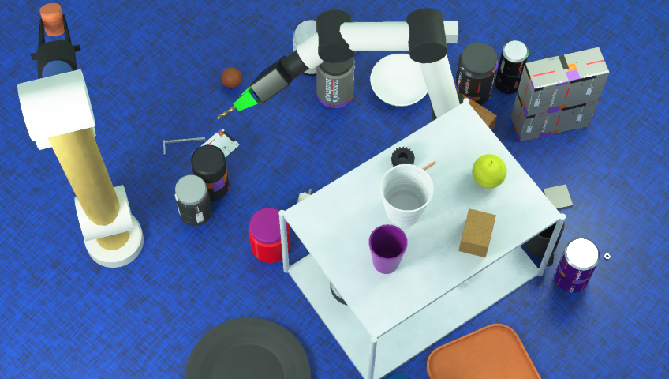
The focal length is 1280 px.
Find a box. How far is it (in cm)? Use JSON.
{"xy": [477, 233], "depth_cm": 219.3}
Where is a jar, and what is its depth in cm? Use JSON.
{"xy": [335, 83], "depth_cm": 256.0}
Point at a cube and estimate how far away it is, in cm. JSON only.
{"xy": [451, 31], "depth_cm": 270.1}
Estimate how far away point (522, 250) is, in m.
2.509
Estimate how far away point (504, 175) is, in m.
2.249
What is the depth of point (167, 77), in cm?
268.9
